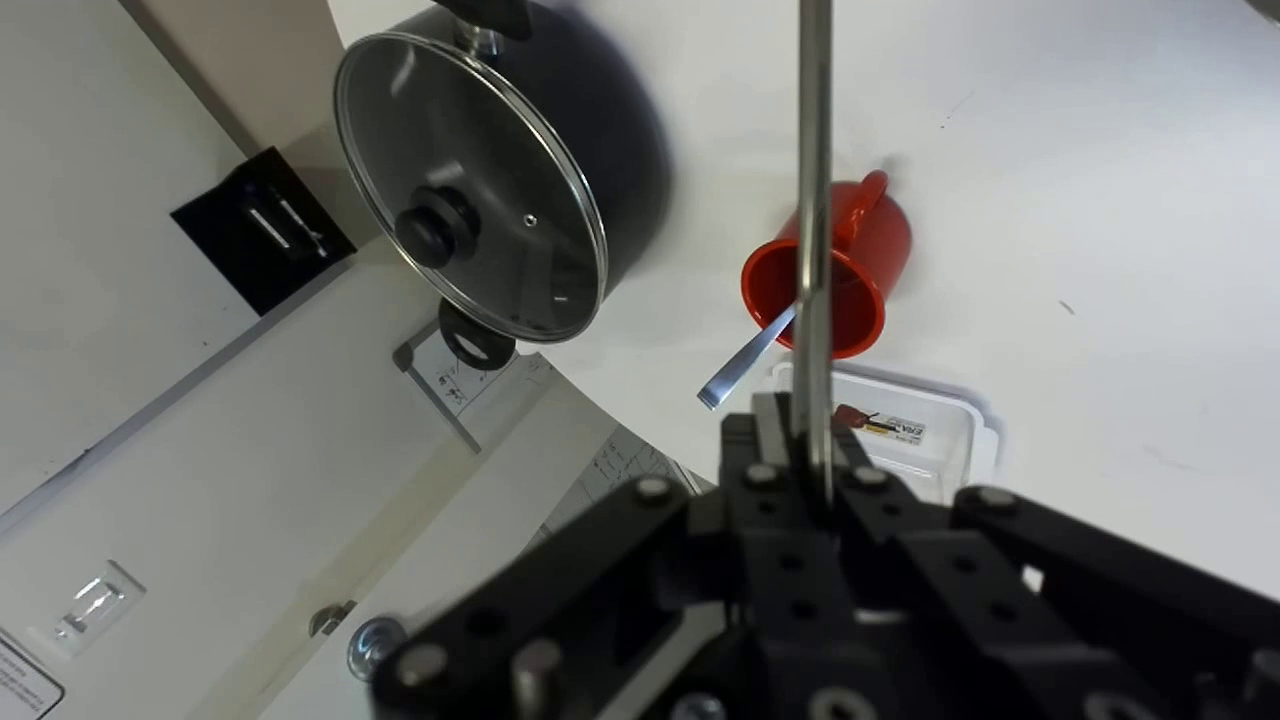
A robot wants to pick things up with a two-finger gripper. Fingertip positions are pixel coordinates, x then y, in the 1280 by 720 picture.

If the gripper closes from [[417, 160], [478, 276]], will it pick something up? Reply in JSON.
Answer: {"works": true}

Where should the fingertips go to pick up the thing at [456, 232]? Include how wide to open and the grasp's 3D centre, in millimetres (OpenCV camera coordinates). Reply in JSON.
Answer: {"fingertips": [[417, 169], [481, 269]], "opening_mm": 79, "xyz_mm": [-130, -96, 506]}

